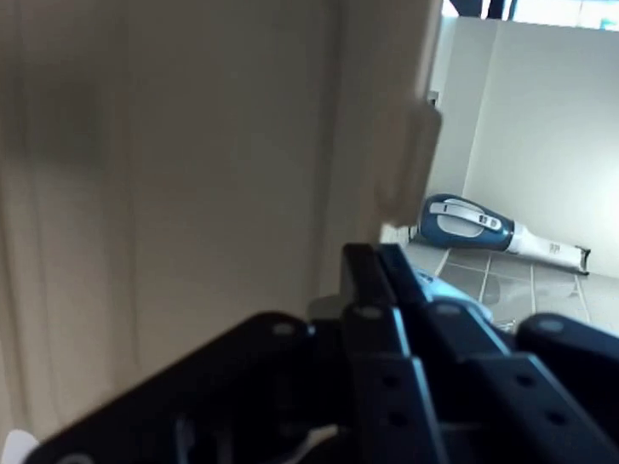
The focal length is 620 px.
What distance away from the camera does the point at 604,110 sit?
4.402 ft

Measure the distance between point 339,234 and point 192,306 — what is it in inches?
2.29

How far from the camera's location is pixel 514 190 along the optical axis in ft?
4.642

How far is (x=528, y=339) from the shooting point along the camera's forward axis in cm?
12.3

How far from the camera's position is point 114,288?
210 mm

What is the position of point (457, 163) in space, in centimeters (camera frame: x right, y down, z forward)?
(33.1, -15.6, 144.4)

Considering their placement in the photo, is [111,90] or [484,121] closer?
[111,90]

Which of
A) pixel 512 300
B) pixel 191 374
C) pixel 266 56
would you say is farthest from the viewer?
pixel 512 300

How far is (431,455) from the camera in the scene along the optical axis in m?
0.081

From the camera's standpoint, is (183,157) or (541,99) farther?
(541,99)

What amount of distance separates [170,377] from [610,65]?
1.425m

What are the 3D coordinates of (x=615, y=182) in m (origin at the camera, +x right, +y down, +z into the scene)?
(0.629, -0.103, 1.354)

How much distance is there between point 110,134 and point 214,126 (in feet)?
0.117

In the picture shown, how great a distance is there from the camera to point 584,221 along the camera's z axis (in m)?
1.382

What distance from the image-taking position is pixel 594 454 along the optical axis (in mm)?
83

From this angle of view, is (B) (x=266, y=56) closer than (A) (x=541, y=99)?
Yes

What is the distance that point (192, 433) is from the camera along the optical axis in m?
0.095

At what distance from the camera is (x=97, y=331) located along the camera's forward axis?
21.7cm

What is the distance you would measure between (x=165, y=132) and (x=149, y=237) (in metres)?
0.036

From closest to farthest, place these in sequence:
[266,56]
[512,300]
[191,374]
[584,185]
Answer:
1. [191,374]
2. [266,56]
3. [512,300]
4. [584,185]

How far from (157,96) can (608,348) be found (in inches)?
5.30

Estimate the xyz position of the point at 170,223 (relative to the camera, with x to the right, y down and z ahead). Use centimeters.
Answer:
(-4.4, -0.3, 19.6)

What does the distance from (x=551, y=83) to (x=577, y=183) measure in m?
0.220
